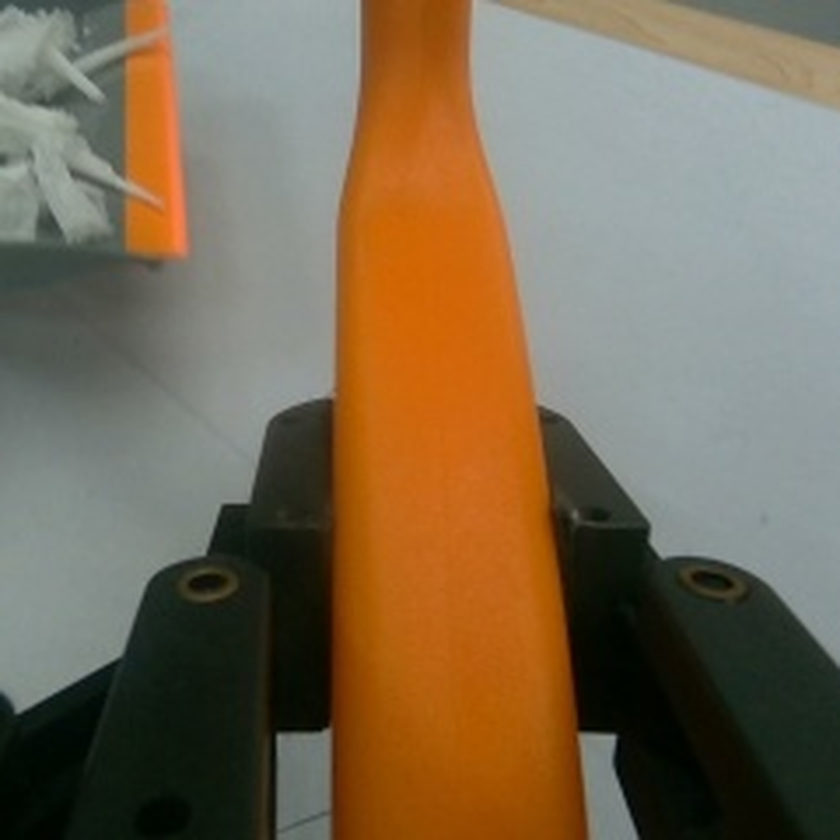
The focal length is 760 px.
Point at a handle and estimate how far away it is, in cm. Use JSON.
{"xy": [453, 684], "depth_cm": 7.0}
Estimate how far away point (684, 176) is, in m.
0.315
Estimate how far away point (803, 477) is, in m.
0.220
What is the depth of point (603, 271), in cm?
28.2
